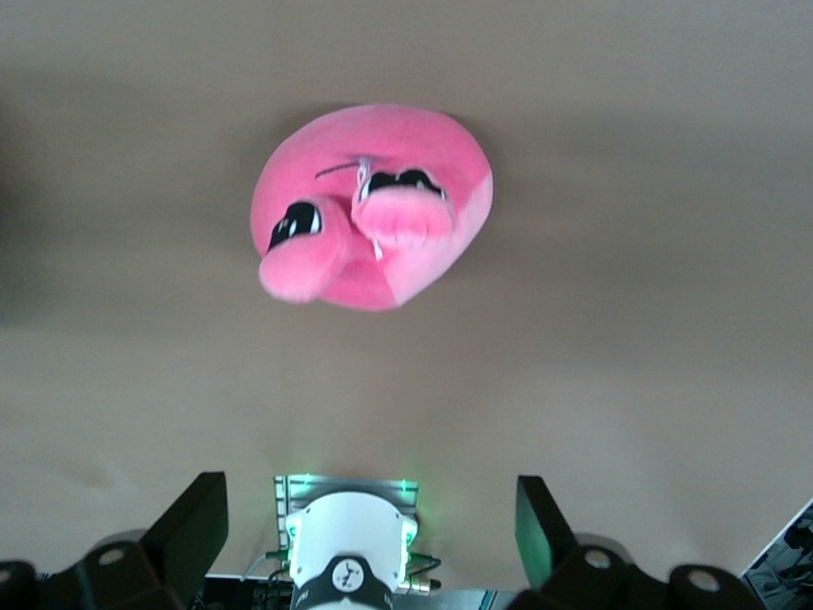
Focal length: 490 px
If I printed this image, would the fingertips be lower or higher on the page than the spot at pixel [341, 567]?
higher
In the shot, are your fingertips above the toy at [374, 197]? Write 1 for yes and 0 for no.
0
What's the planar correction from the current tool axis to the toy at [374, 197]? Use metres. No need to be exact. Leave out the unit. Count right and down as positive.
[-0.01, -0.11]
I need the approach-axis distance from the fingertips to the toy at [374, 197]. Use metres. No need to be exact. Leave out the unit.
0.11
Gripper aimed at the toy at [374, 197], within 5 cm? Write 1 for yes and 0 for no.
0
